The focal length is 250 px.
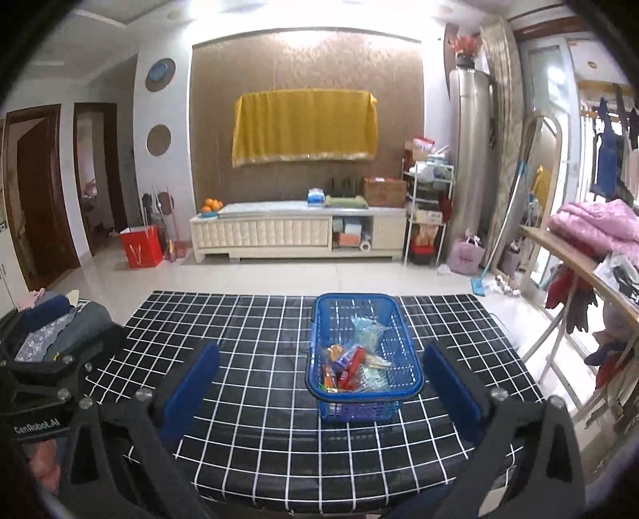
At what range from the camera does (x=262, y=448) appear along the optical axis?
0.327m

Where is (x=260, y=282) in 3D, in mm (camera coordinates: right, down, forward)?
(-418, 84, 1639)

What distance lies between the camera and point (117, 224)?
2711 millimetres

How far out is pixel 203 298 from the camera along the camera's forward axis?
71.9 centimetres

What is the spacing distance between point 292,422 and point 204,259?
6.117 feet

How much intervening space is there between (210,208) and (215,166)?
423mm

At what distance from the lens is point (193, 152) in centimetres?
178.5

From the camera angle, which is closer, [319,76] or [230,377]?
[230,377]

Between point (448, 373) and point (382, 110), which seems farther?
point (382, 110)

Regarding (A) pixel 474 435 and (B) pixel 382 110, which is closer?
(A) pixel 474 435

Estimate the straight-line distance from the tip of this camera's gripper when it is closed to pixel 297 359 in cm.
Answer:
42.7

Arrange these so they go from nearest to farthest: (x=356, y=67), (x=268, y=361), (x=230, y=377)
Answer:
(x=230, y=377), (x=268, y=361), (x=356, y=67)

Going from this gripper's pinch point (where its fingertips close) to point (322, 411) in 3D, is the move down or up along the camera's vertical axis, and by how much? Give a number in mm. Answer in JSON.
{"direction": "down", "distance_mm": 203}

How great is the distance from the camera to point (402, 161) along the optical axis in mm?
1857

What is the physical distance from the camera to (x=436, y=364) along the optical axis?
0.341ft

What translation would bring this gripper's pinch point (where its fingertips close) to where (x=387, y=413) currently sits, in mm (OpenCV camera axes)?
(109, 201, 217)

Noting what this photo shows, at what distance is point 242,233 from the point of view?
1794mm

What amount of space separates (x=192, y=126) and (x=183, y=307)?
6.050 ft

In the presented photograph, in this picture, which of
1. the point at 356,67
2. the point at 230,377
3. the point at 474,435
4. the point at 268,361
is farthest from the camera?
the point at 356,67

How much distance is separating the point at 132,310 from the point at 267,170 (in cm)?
151.3

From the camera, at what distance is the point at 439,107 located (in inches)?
62.76

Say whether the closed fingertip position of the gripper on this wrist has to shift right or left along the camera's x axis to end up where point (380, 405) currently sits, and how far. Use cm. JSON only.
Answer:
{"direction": "right", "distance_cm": 8.8}

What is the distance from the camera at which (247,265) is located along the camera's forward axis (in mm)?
1838

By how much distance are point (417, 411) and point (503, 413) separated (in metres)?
0.414

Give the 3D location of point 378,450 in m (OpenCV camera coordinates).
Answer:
(0.097, 0.304, 0.322)

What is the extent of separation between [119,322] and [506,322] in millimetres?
2481

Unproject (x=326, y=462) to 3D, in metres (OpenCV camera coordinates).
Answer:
(0.009, 0.313, 0.308)
